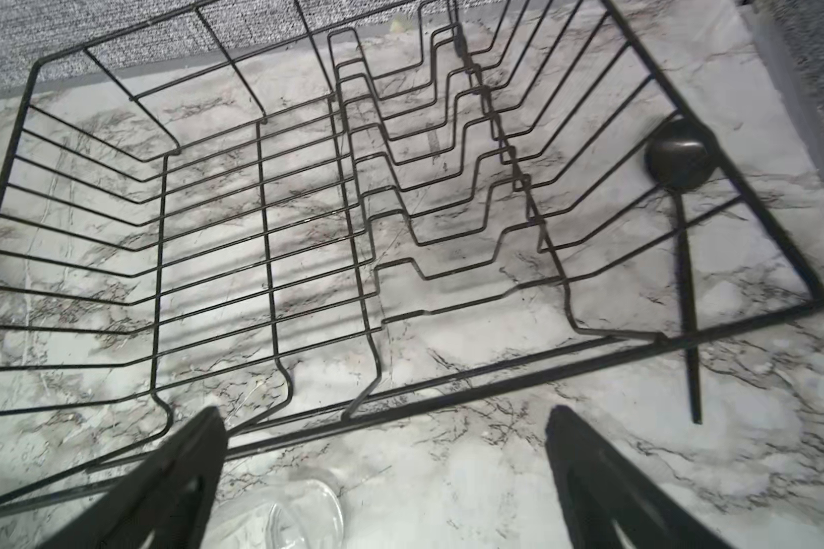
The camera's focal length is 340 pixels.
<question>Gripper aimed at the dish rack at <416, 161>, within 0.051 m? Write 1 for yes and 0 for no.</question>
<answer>1</answer>
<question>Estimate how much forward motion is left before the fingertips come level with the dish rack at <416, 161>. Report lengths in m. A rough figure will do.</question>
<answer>around 0.26 m</answer>
